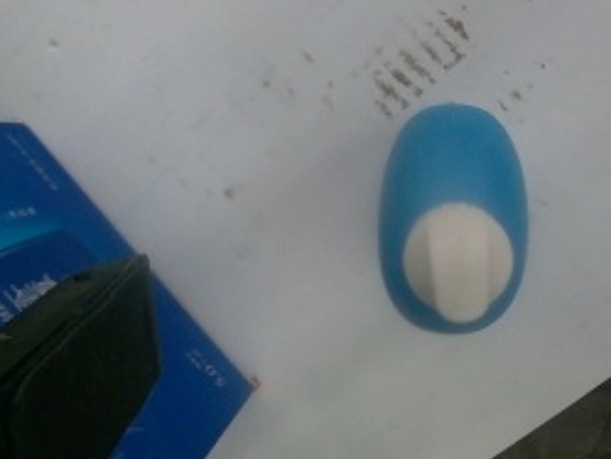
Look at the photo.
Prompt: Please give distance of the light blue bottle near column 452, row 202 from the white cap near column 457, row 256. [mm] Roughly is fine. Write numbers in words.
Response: eighteen millimetres

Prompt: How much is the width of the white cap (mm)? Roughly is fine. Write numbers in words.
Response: thirty-three millimetres

